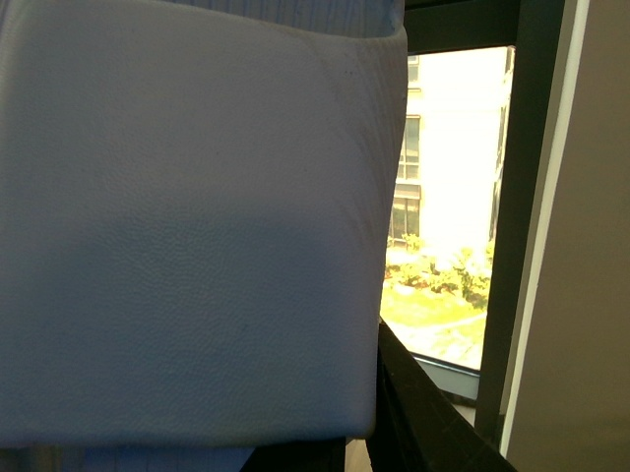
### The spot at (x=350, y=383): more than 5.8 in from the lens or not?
nope

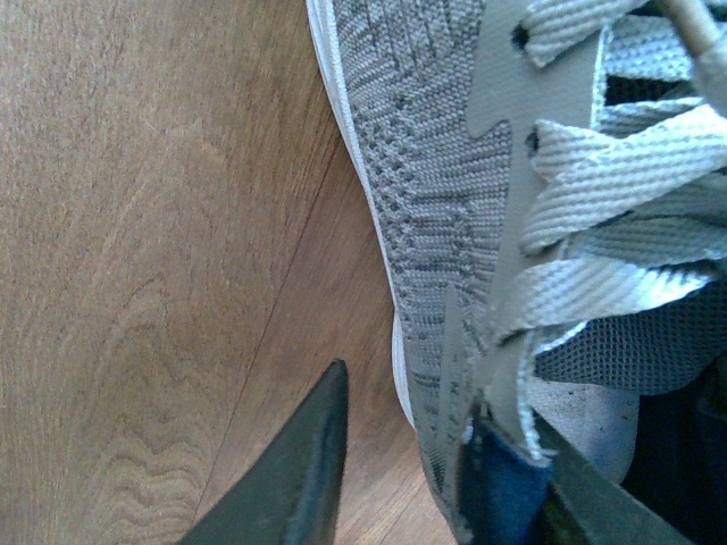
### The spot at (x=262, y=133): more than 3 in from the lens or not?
yep

